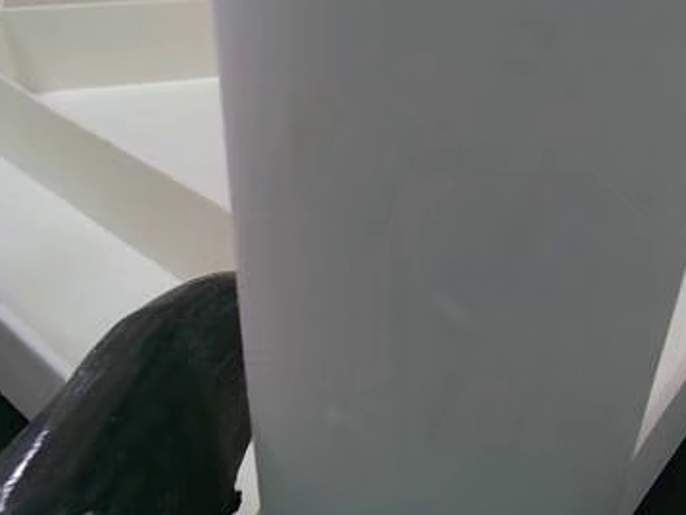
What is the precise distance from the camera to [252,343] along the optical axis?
2.64 inches

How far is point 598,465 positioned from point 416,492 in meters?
0.02

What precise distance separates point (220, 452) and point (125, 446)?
1.2 centimetres

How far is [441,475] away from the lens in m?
0.06

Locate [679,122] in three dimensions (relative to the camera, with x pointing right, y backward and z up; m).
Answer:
(0.023, -0.051, 0.009)

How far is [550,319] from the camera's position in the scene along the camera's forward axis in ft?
0.18

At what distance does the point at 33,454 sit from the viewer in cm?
6.3

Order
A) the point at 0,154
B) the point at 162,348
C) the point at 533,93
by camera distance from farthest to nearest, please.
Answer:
the point at 0,154
the point at 162,348
the point at 533,93

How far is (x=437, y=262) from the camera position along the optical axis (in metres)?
0.05

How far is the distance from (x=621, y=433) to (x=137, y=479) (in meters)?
0.04

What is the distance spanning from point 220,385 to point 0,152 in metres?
0.20

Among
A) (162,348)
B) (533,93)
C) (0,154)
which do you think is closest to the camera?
(533,93)

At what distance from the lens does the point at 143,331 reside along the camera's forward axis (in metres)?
0.07

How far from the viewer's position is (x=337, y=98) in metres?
0.05

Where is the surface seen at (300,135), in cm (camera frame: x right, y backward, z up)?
(-0.3, -5.4, 0.9)

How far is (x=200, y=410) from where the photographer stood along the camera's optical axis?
73mm

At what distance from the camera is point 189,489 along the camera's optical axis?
71mm

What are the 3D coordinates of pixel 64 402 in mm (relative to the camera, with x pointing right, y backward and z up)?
(-23, -68, -12)

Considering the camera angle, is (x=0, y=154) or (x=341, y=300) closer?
(x=341, y=300)

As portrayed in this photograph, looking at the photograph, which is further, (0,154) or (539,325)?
(0,154)
